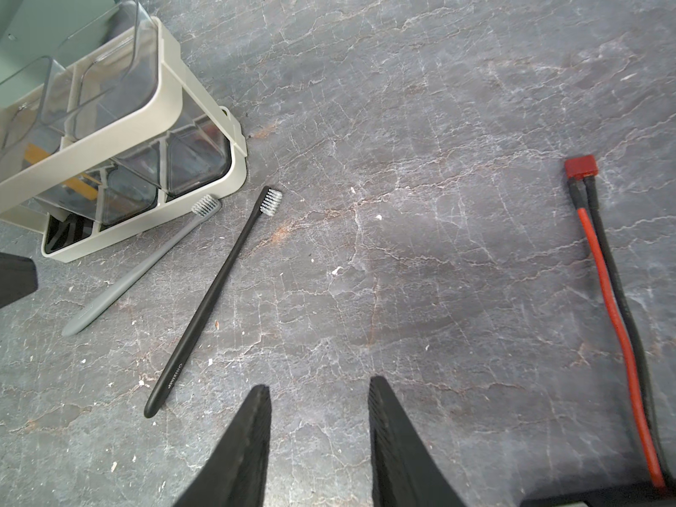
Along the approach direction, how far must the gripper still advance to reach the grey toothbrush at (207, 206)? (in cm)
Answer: Roughly 17.1 centimeters ahead of the tips.
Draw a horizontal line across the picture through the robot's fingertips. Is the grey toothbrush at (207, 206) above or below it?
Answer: In the picture, the grey toothbrush at (207, 206) is above the robot's fingertips.
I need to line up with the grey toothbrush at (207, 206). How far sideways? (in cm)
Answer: It comes to 9.5 centimeters left.
